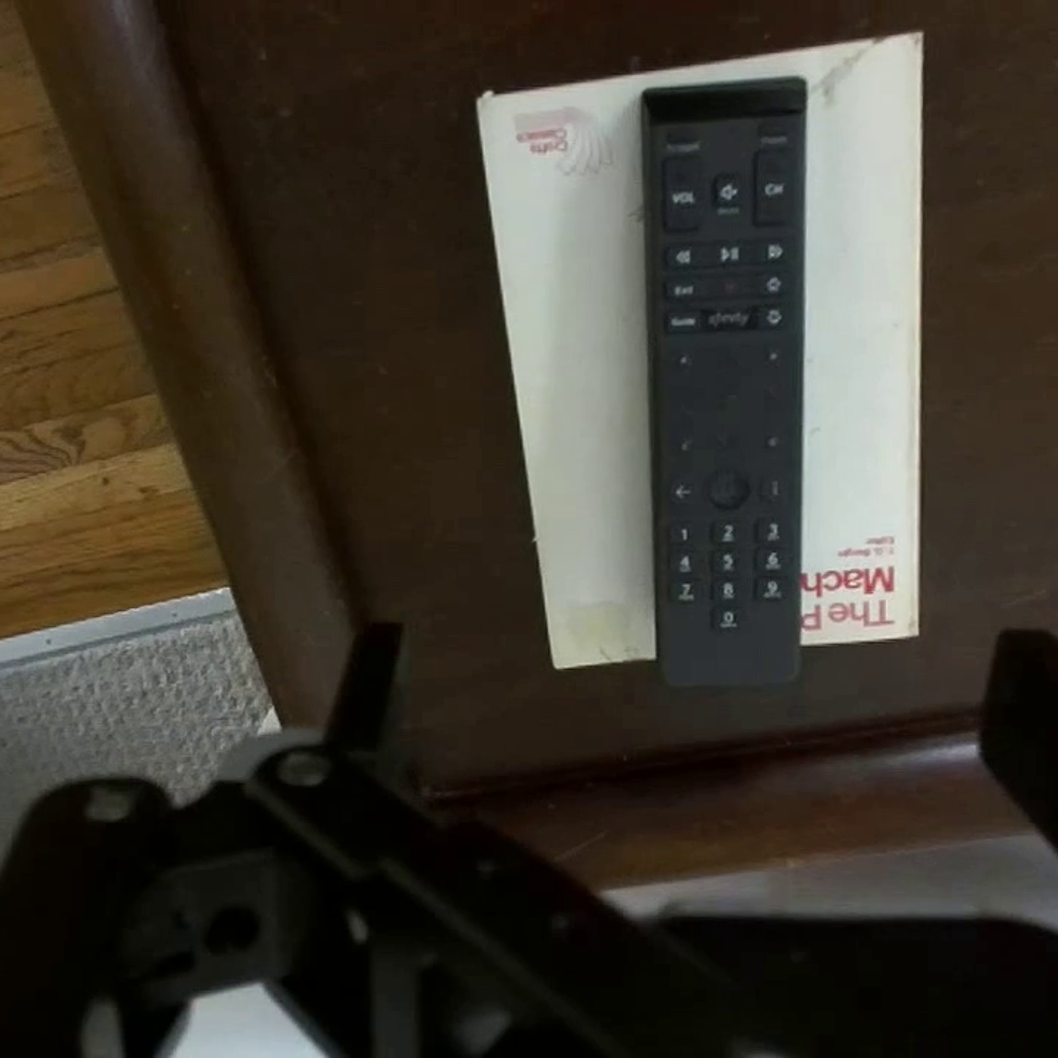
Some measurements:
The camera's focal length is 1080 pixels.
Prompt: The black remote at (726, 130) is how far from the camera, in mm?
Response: 297 mm.

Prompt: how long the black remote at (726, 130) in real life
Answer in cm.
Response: 19 cm.

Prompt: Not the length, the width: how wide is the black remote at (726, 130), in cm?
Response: 4 cm.

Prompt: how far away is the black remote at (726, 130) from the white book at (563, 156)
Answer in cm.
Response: 5 cm.

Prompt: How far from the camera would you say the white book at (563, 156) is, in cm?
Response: 32 cm.

